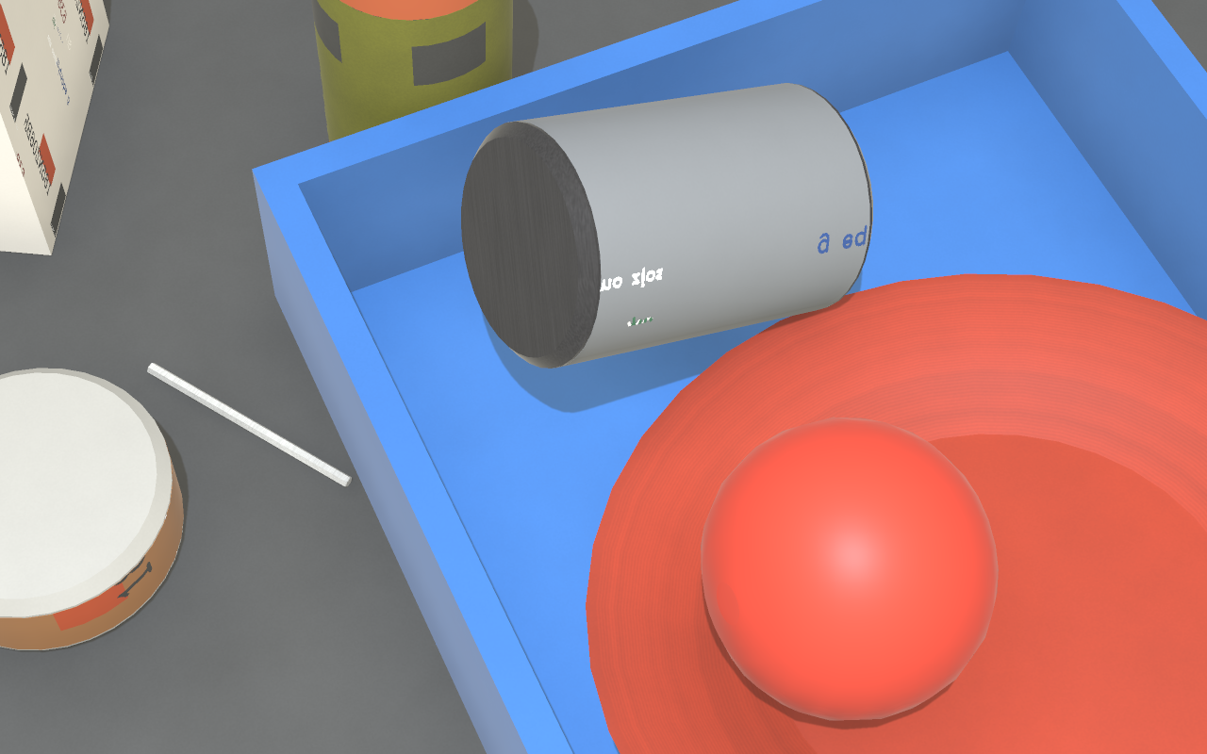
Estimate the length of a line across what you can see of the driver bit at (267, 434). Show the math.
True span ≈ 8.0 cm
Opposite edges: (149, 366), (350, 483)
Span in the image = √((350 - 149)² + (483 - 366)²) = 233 px
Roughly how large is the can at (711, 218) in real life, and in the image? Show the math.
True span ≈ 12.7 cm
Opposite edges: (464, 254), (872, 196)
Span in the image = √((872 - 464)² + (254 - 196)²) = 412 px
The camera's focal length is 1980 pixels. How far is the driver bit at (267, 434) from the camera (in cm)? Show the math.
Depth = focal length · true span / span in the image = 1980 · 8.0 / 233 = 68.0 cm
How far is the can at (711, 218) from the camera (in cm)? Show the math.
Depth = focal length · true span / span in the image = 1980 · 12.7 / 412 = 61.0 cm
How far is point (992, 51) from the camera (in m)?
0.740
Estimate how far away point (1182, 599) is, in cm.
58.3
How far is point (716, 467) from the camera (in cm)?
61.6
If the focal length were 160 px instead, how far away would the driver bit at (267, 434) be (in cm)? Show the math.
Depth = focal length · true span / span in the image = 160 · 8.0 / 233 = 5.5 cm
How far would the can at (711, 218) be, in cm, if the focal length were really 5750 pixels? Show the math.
Depth = focal length · true span / span in the image = 5750 · 12.7 / 412 = 177.2 cm
